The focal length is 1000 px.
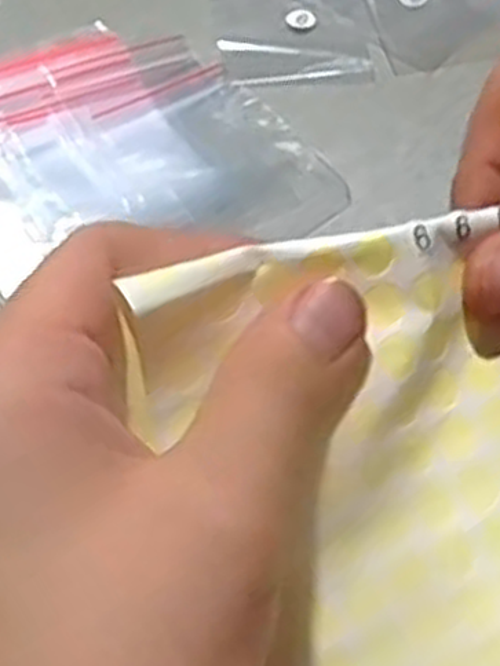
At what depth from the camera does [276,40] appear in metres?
0.332

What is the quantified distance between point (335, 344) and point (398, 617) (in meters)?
0.062

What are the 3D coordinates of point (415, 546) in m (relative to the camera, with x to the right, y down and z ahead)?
(0.037, 0.048, 0.222)

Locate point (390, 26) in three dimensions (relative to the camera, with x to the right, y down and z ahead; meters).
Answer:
(0.048, -0.105, 0.335)

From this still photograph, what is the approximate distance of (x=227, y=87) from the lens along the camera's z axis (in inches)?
12.72

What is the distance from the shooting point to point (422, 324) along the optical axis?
22.5 cm

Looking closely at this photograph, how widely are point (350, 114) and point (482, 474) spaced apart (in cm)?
13.7

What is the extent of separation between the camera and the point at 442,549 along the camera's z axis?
22.4 cm

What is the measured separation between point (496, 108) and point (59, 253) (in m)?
0.107

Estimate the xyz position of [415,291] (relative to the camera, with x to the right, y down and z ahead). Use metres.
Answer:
(0.038, -0.010, 0.224)

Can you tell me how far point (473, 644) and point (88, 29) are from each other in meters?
0.225

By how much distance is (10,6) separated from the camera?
344 millimetres

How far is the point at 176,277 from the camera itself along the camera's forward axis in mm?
204

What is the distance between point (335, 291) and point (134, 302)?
0.042m

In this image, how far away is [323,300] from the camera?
208 mm

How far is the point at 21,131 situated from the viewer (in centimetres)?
30.3

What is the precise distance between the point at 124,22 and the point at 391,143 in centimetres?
10.1

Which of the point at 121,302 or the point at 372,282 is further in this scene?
the point at 372,282

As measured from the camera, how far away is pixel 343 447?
218 mm
